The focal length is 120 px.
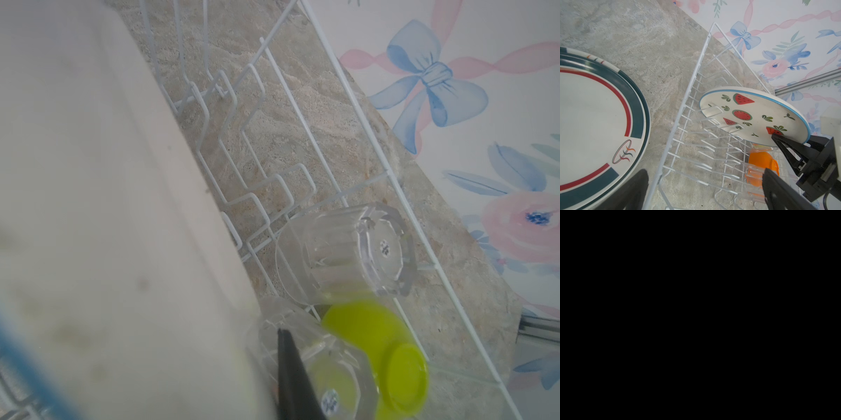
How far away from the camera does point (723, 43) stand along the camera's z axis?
0.48 metres

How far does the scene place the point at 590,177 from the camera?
0.16 metres

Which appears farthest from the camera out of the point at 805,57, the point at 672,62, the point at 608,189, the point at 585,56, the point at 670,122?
the point at 805,57

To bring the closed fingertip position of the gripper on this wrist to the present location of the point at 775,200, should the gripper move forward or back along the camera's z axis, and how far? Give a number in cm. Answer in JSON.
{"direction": "back", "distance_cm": 1.7}

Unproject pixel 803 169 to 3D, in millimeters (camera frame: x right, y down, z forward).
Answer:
(173, 101, 187)

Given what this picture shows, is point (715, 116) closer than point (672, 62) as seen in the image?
Yes

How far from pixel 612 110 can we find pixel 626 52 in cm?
11.7

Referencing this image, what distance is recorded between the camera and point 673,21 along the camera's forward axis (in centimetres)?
34.0

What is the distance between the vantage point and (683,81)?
310mm

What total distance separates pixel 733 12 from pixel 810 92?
2.101ft

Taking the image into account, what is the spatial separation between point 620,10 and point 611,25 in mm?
45

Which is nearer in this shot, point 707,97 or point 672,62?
point 707,97

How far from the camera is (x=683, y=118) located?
0.29m

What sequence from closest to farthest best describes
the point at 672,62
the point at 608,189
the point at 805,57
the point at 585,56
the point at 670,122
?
1. the point at 608,189
2. the point at 585,56
3. the point at 670,122
4. the point at 672,62
5. the point at 805,57

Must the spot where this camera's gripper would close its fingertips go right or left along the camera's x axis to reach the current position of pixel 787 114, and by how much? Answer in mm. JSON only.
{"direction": "right", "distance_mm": 133}

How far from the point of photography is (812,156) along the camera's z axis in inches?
6.90

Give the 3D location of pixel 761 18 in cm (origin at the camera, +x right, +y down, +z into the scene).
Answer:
(21.0, -27.6, 40.0)

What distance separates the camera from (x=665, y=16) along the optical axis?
0.33 meters

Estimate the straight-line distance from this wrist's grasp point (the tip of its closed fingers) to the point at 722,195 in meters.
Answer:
0.28

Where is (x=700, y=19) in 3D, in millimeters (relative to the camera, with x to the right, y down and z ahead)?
(3, -275, 415)

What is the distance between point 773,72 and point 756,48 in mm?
220

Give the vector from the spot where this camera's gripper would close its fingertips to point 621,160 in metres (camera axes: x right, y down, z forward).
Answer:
(-0.119, 0.024, 0.085)

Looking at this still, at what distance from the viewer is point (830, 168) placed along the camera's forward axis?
158 millimetres

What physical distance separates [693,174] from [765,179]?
0.708 ft

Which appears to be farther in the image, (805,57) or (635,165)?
(805,57)

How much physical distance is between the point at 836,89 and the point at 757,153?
0.62 meters

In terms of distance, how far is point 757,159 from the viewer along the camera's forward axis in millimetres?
340
